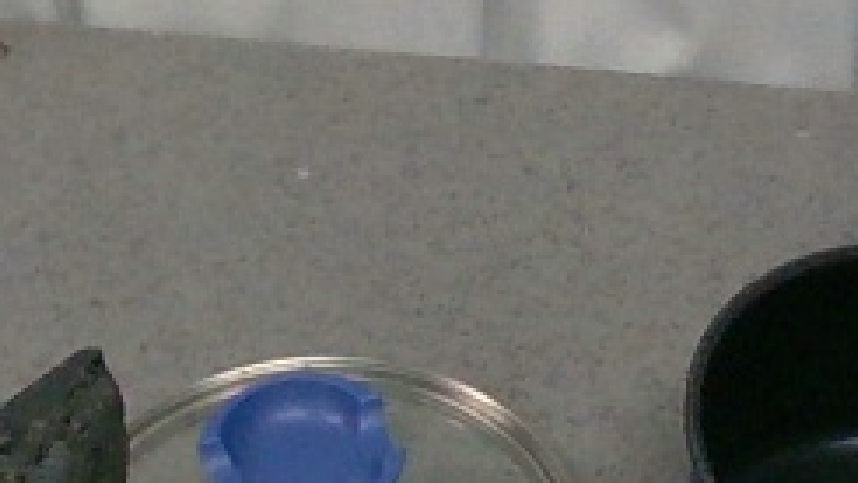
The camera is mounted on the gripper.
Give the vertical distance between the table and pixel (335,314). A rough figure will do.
about 0 centimetres

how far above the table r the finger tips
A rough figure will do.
about 29 centimetres

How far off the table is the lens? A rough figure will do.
about 36 centimetres

